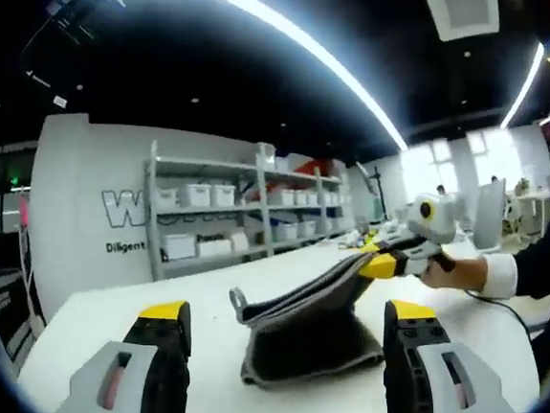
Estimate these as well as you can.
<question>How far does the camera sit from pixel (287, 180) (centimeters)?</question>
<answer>380.0 cm.</answer>
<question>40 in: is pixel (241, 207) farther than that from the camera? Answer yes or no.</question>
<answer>Yes.</answer>
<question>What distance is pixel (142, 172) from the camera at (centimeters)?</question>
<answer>219.4 cm.</answer>
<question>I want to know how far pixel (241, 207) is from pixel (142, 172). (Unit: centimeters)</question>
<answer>142.6 cm.</answer>
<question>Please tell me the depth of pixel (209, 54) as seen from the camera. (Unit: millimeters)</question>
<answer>1685 mm.</answer>
